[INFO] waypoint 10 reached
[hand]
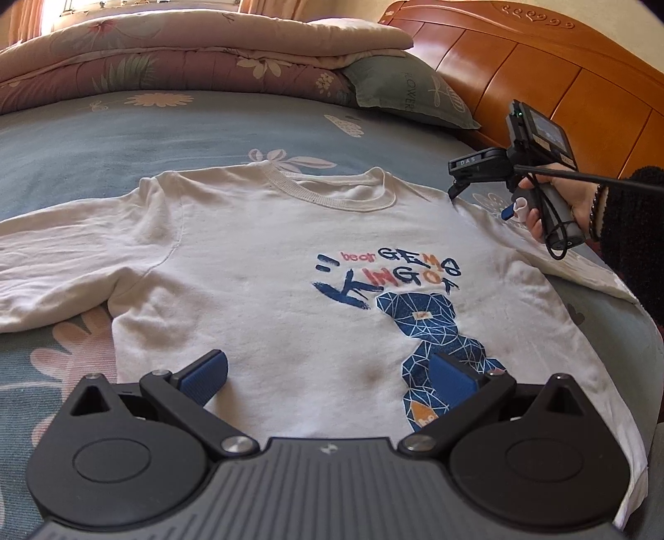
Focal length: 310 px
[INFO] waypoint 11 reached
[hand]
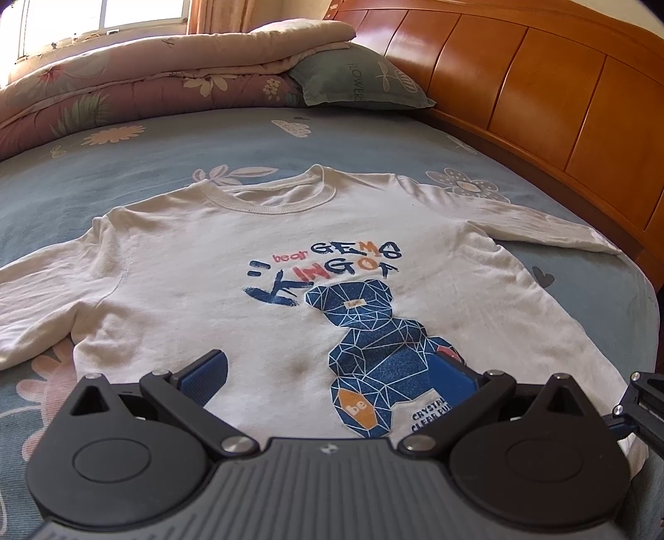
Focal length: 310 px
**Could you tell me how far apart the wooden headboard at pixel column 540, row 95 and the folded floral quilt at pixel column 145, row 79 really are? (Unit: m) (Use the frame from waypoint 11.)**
1.032 m.

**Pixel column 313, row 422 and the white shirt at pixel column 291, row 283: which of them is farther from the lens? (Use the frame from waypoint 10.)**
The white shirt at pixel column 291, row 283.

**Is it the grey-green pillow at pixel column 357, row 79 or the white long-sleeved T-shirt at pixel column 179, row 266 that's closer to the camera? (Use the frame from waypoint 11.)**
The white long-sleeved T-shirt.

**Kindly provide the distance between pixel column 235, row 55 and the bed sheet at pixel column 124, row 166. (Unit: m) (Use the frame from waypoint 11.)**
0.522 m.

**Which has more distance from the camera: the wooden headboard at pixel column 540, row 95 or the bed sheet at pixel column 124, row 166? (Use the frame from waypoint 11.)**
The wooden headboard.

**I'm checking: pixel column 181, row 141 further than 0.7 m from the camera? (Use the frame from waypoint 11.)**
No.

